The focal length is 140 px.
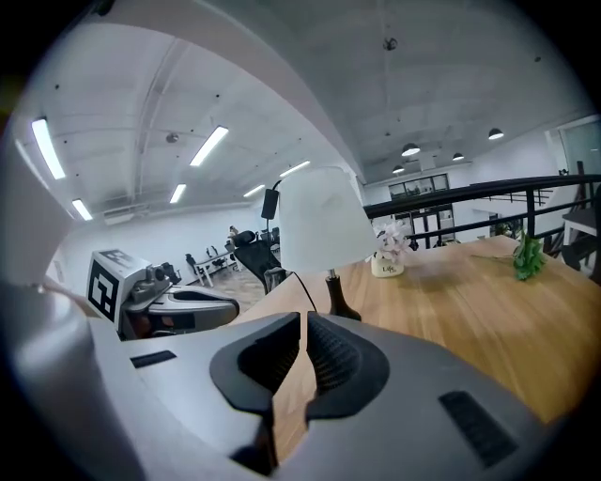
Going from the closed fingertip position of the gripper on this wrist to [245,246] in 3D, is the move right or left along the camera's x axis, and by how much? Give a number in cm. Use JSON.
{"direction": "left", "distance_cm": 60.8}

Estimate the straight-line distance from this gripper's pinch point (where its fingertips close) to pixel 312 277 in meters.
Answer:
0.649

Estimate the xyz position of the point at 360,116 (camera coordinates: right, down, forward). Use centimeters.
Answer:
(160.6, -346.8, 306.0)

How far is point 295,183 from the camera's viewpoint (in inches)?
9.74

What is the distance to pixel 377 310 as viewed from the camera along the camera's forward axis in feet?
1.184

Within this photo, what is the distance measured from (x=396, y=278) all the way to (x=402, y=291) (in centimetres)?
9.3

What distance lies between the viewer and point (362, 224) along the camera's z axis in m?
0.243

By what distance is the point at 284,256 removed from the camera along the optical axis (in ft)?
0.900

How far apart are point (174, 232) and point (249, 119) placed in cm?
495.1

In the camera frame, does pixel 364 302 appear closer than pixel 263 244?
Yes

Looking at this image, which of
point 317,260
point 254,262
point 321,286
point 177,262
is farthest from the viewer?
point 177,262

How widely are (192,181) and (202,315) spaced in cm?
635.1

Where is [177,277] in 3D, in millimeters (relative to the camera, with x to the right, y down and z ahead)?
(-4683, 1360, 4213)

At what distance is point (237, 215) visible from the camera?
669.6 centimetres

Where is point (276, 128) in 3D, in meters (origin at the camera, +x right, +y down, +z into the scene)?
(-0.719, -3.134, 3.307)

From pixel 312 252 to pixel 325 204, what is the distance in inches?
3.28

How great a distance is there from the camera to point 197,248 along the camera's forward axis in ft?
17.016

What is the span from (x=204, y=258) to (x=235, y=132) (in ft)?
16.168

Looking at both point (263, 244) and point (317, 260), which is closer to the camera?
point (317, 260)

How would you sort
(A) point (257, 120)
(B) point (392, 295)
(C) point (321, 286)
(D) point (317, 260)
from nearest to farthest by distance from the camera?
(D) point (317, 260) < (B) point (392, 295) < (C) point (321, 286) < (A) point (257, 120)

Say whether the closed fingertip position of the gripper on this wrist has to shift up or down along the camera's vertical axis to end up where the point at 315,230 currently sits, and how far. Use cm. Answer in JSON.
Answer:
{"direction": "up", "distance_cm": 7.0}

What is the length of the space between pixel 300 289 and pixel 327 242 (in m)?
0.470

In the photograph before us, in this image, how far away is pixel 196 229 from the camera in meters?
5.263

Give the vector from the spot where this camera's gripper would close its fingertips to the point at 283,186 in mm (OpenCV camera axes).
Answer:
(-31, -159, 158)

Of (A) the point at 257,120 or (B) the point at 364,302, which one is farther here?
(A) the point at 257,120

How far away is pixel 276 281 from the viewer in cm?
132.2

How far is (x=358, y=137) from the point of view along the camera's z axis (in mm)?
4045
